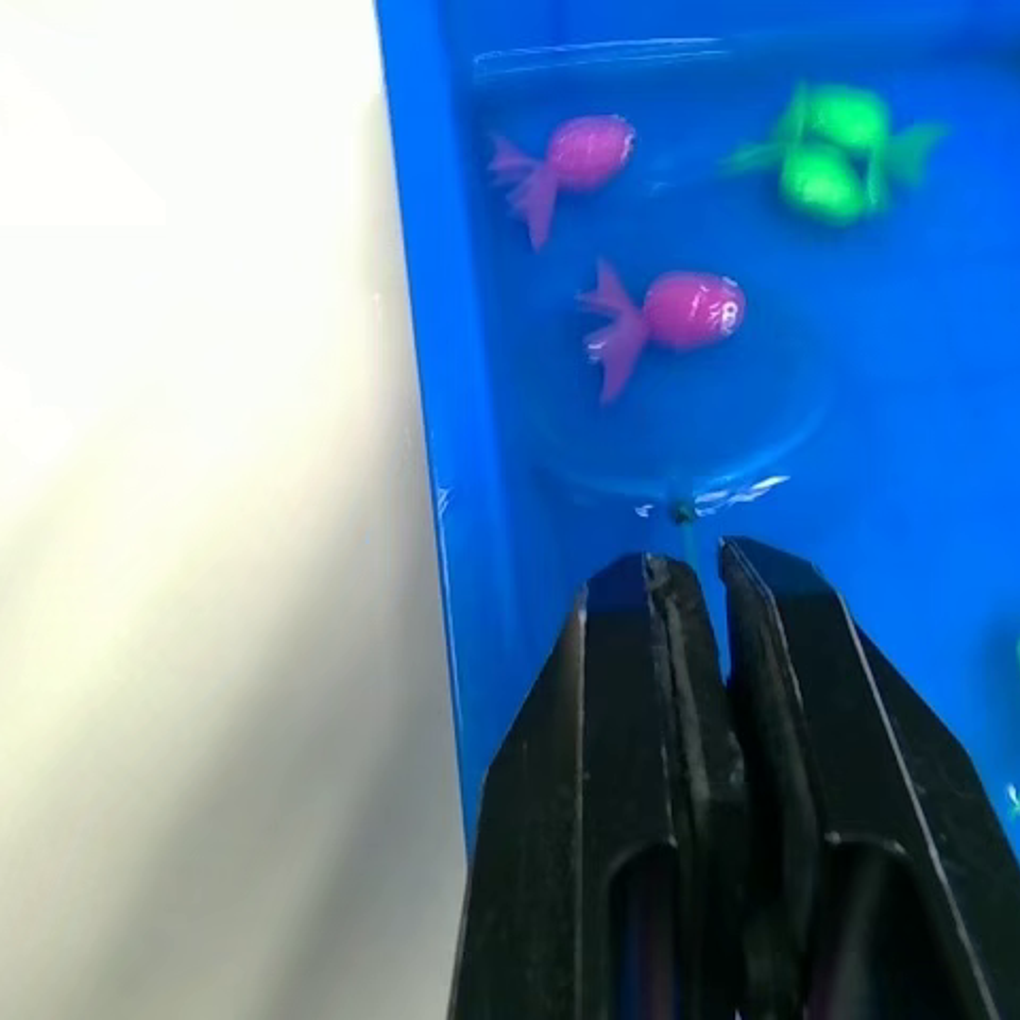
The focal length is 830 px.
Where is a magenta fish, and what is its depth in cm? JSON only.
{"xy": [591, 147], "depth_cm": 20.0}
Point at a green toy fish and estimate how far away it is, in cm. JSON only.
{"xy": [846, 117], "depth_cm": 20.8}
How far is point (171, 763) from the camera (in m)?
0.18
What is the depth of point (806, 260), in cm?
20.7
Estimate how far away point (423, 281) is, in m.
0.12
